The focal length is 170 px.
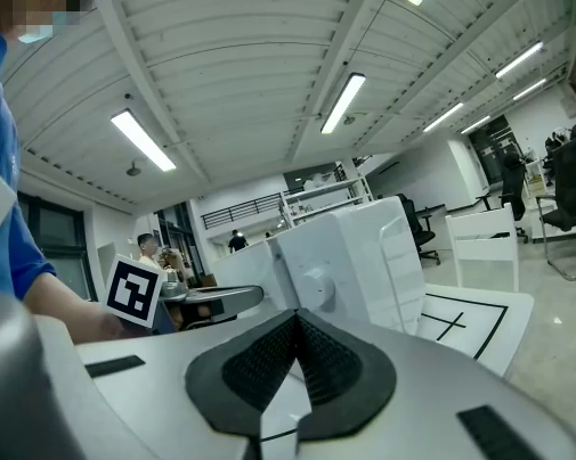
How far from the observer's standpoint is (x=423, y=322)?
0.260m

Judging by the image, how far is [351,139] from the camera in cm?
367.8

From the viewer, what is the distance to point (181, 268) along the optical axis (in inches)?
147.86

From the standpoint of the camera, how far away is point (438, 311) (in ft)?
0.867

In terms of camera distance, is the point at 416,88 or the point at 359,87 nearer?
the point at 359,87

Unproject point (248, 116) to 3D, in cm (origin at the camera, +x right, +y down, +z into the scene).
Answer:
(-58.5, -161.8, 216.7)

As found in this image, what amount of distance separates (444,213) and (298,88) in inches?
186.80

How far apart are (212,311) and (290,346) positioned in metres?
0.132

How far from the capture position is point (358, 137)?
3.634 meters

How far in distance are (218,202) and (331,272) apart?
460.7 centimetres

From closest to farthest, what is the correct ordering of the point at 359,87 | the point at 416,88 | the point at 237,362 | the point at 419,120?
the point at 237,362, the point at 359,87, the point at 416,88, the point at 419,120

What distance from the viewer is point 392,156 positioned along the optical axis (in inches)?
168.50

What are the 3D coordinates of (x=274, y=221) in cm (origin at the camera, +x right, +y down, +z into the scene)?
(-37.0, -23.0, 461.9)

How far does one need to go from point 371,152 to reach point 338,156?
99.0 centimetres

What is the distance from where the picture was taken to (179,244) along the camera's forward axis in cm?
447.7

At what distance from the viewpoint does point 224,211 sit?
433.0 cm

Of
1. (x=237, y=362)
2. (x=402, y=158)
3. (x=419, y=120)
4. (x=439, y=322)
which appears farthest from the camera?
(x=402, y=158)

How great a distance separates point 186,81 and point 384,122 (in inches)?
140.44

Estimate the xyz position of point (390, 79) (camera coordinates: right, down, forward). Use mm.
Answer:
(1579, -2359, 1880)

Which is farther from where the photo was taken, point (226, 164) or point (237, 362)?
point (226, 164)

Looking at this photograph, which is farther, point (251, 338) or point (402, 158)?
point (402, 158)

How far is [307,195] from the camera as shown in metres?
3.283

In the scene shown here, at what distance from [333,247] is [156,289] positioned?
0.187m
